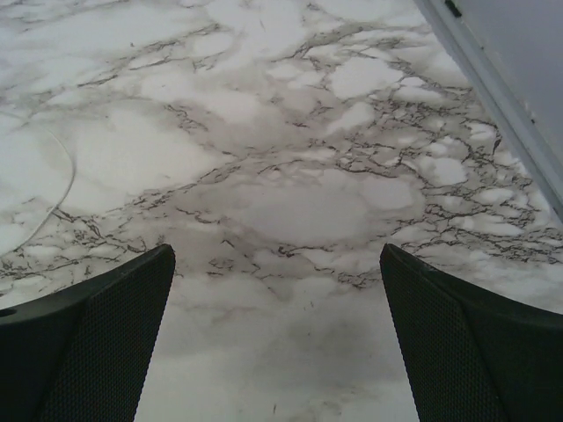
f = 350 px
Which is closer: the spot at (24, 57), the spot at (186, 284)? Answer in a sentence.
The spot at (186, 284) is the nearer one.
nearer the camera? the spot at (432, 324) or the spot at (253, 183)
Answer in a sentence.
The spot at (432, 324) is the nearer one.
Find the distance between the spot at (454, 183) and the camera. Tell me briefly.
About 21.8 cm.
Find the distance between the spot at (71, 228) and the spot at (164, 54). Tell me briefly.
Roughly 15.9 cm.
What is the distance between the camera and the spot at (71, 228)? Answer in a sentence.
That's 20.7 cm.
